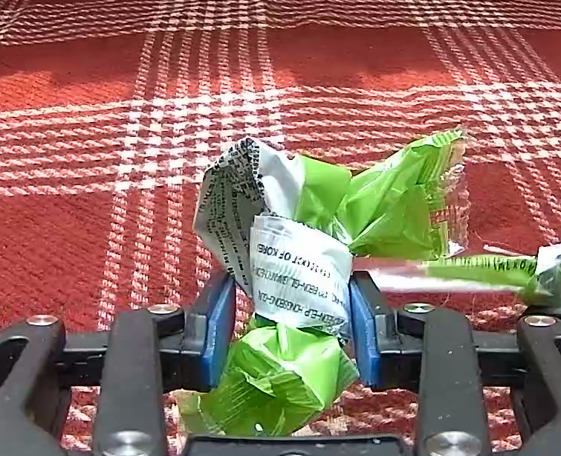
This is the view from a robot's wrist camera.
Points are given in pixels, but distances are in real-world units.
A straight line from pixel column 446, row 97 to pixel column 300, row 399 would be 25.1 cm long.
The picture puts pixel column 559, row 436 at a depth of 6.0 cm.
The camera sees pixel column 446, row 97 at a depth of 32.5 cm.
